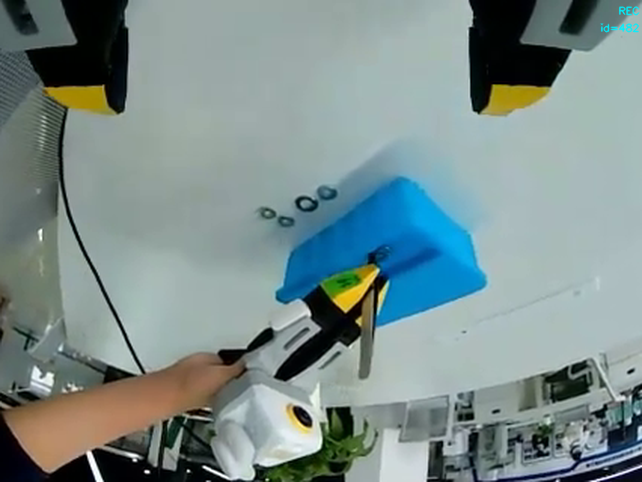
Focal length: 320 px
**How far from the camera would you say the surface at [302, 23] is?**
around 0.146 m

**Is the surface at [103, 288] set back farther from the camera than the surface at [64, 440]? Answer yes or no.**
yes

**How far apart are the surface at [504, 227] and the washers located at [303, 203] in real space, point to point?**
around 0.190 m

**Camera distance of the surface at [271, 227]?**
around 0.299 m

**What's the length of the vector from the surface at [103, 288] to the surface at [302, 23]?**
around 0.537 m

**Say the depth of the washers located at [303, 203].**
around 0.269 m

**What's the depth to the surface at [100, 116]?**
around 0.194 m

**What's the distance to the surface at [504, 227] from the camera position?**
around 0.267 m

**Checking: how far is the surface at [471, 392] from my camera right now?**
around 2.307 m

